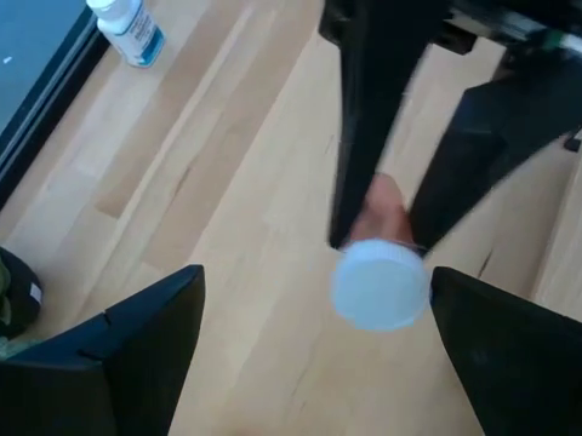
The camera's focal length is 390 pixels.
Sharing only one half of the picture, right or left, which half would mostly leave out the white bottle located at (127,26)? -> right
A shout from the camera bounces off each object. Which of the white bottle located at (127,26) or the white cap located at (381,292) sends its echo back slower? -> the white bottle
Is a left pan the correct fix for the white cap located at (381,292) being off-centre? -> no
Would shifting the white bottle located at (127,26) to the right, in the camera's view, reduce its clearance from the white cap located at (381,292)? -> yes
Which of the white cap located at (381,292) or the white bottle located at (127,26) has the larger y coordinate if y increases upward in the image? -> the white bottle
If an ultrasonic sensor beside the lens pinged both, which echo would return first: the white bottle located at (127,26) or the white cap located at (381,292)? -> the white cap
